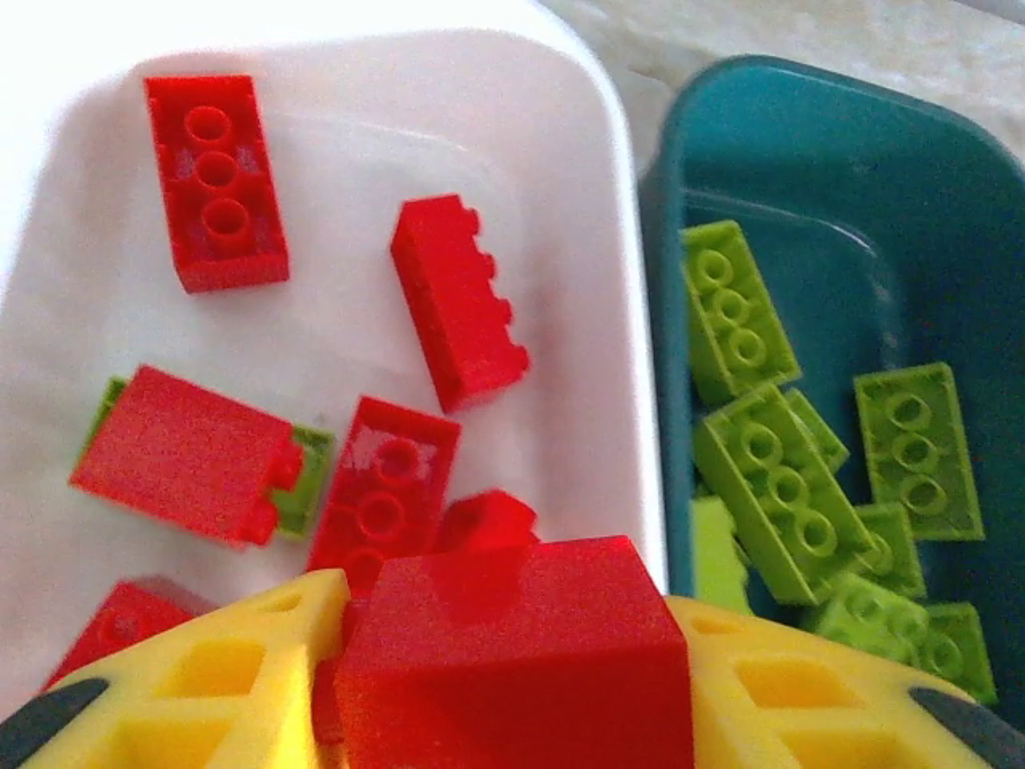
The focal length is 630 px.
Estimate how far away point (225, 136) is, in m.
0.191
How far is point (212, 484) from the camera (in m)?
0.149
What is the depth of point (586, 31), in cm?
27.7
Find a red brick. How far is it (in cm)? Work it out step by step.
Location: (530, 617)
Endpoints: (345, 652), (686, 652)
Apparent size = 686 − 345 = 341 px
True size ≈ 3.4 cm
Distance = focal length × true size ÷ apparent size = 630 × 3.4 ÷ 341 = 6.3 cm
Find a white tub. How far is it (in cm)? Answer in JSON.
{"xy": [617, 241], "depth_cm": 17.5}
